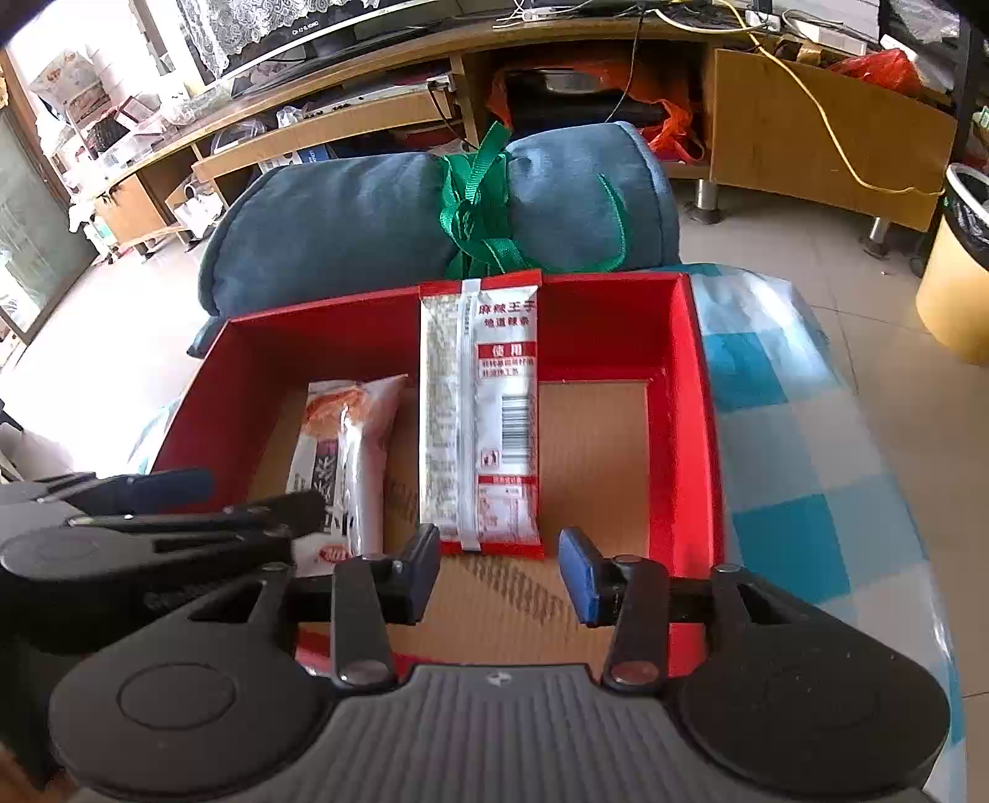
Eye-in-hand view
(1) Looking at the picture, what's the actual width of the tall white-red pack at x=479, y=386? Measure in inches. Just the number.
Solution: 2.2
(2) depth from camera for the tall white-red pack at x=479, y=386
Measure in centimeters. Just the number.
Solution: 20.7
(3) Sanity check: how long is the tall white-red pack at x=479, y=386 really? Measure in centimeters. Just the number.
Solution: 12.9
